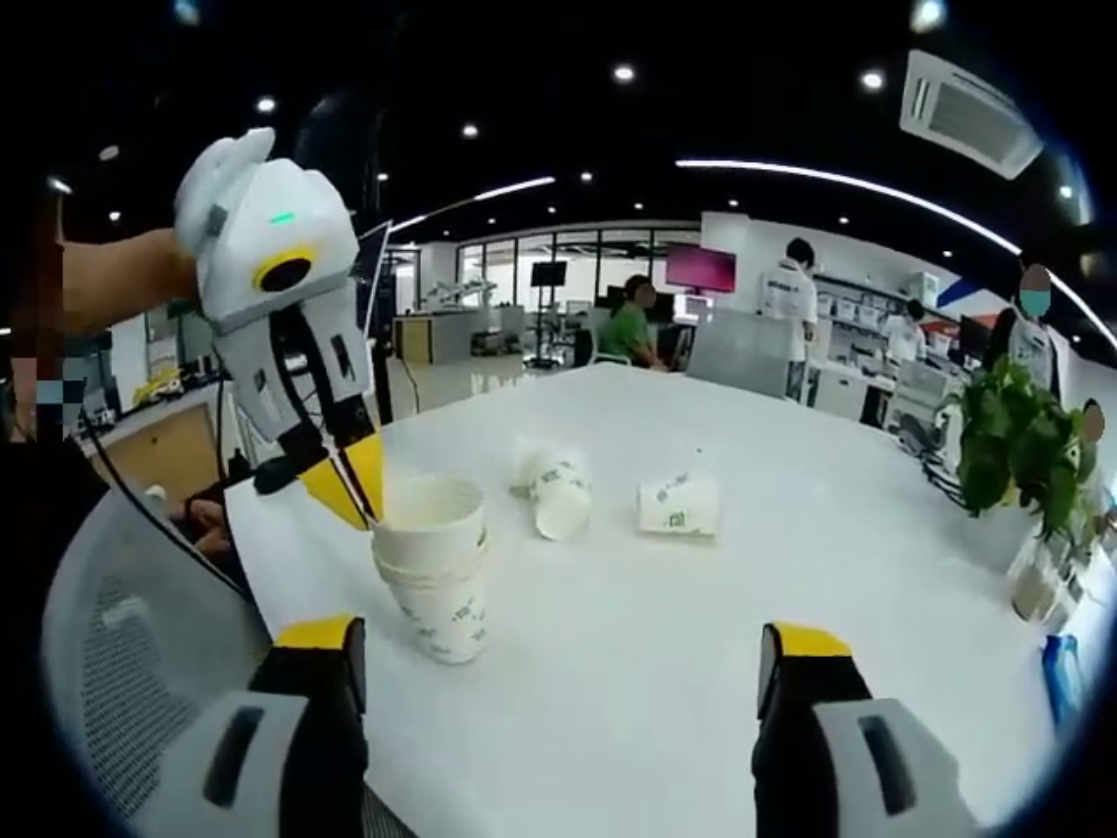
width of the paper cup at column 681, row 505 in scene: 6 centimetres
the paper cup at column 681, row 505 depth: 34 centimetres
